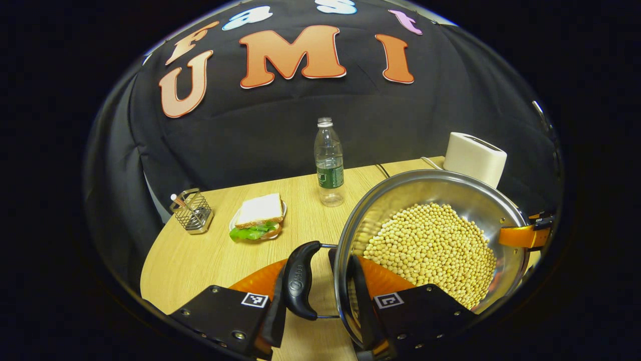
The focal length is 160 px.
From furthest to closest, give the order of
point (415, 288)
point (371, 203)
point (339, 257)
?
1. point (371, 203)
2. point (339, 257)
3. point (415, 288)

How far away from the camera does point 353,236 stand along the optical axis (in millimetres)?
133

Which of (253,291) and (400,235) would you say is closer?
(253,291)

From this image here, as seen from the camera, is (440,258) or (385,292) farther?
(440,258)

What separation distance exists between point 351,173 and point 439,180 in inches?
9.89

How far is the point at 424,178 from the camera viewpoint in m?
0.17

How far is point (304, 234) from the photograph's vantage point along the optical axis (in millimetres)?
230

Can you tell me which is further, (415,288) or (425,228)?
(425,228)

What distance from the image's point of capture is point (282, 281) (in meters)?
0.09

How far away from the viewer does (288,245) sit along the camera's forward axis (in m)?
0.21

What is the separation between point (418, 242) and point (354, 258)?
9.2 centimetres

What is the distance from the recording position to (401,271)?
0.419ft

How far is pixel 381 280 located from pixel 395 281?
10 millimetres

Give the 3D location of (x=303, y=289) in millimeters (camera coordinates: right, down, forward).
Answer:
(-11, 84, 85)

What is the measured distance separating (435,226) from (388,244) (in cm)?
8.0

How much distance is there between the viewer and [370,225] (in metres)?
0.17

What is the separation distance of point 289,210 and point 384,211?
0.574 ft

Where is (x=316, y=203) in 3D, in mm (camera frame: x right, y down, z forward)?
(-7, 48, 301)

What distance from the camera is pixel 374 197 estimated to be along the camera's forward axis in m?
0.16

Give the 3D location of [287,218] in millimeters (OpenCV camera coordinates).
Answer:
(-58, 73, 268)

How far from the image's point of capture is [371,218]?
16.8cm

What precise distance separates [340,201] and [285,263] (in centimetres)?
19.5

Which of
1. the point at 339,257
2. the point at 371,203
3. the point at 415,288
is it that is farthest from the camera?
the point at 371,203
